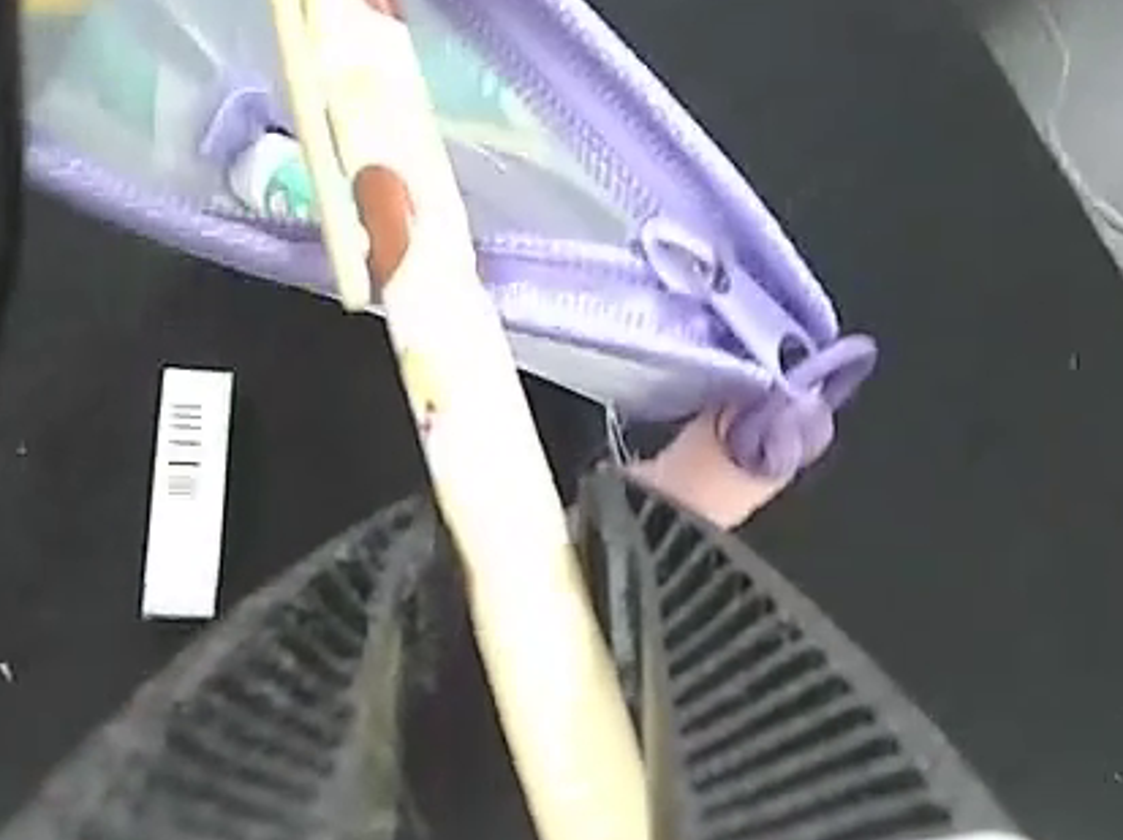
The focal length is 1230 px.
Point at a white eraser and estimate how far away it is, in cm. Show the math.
Pixel: (186, 487)
Opposite edges: (177, 618), (199, 369)
Apparent size = sqrt((199 - 177)^2 + (618 - 369)^2) = 250 px
Physical size: about 6.1 cm
Depth = focal length * physical size / apparent size = 1230 * 6.1 / 250 = 30.0 cm
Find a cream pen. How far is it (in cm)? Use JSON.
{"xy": [409, 273], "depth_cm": 13.3}
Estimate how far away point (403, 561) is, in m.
0.12
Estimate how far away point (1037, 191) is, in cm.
43.2
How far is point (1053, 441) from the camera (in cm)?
40.7
